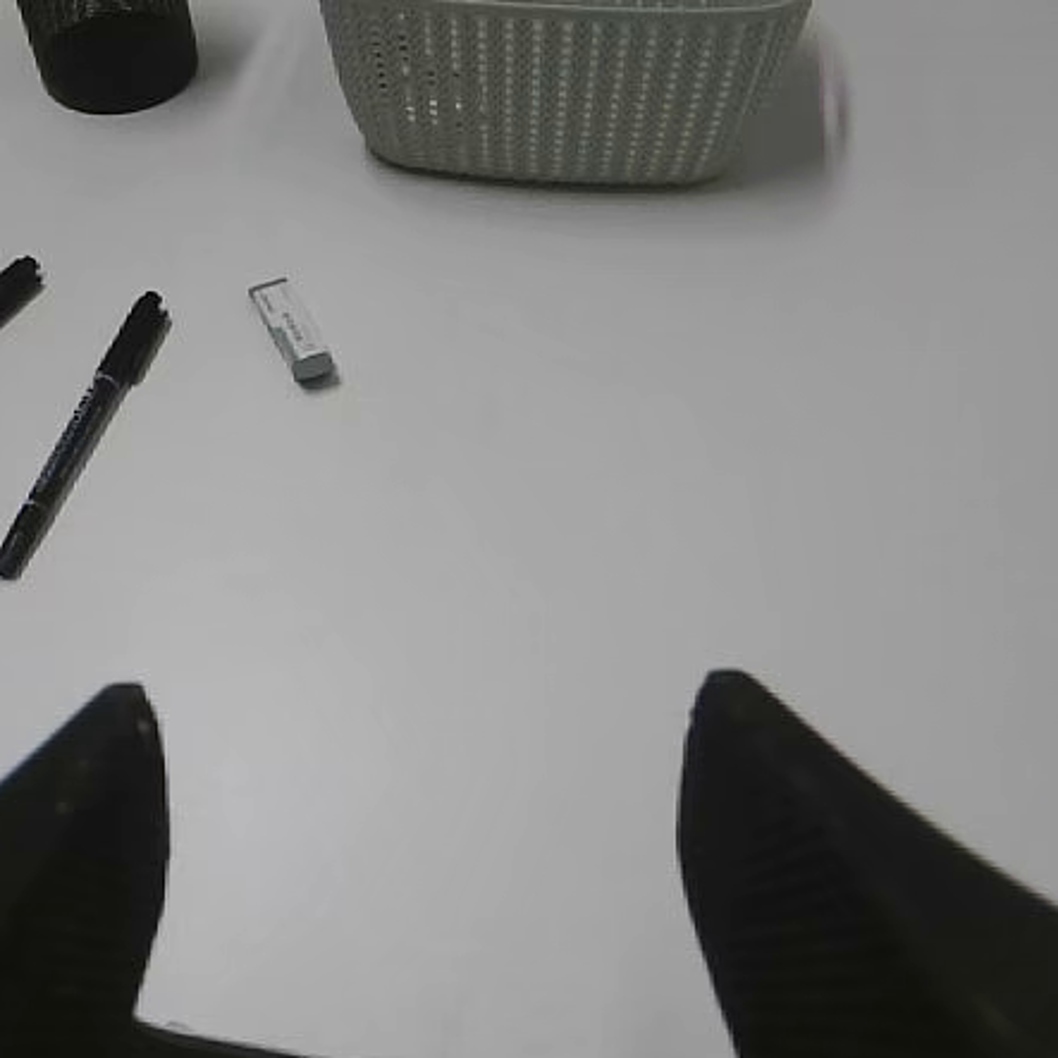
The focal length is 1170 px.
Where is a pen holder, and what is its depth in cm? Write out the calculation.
Location: (115, 58)
Endpoints: (37, 57), (197, 57)
Size in pixels = 197 − 37 = 160 px
True size ≈ 7.4 cm
Distance from the camera = focal length × true size / size in pixels = 1170 × 7.4 / 160 = 54.1 cm
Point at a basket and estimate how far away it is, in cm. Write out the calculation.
Location: (488, 89)
Endpoints: (345, 91), (770, 91)
Size in pixels = 770 − 345 = 425 px
True size ≈ 17.7 cm
Distance from the camera = focal length × true size / size in pixels = 1170 × 17.7 / 425 = 48.7 cm
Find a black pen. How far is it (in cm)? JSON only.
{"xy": [3, 297], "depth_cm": 47.8}
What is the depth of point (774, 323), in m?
0.472
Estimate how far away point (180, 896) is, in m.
0.340
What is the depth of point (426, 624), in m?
0.391
